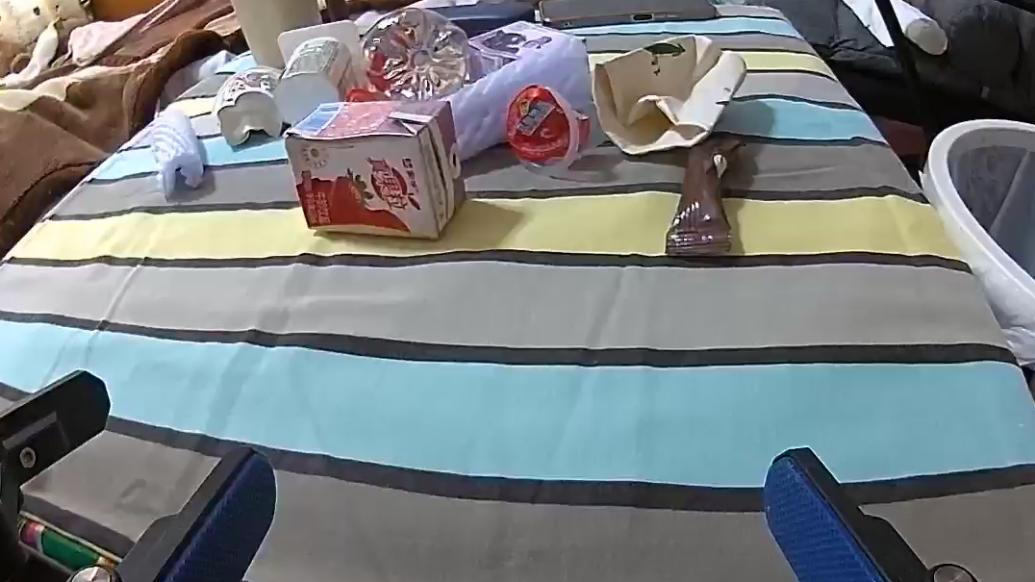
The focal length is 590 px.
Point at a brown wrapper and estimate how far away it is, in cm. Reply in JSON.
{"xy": [703, 215], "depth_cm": 22.7}
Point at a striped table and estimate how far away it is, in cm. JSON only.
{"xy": [530, 345], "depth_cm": 19.7}
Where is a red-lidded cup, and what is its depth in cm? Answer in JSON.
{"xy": [544, 124], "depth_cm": 28.0}
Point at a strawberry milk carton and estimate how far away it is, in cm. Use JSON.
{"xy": [376, 177], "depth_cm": 24.2}
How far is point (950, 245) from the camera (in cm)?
20.5
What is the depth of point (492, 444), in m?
0.167
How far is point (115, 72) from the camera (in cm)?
65.7
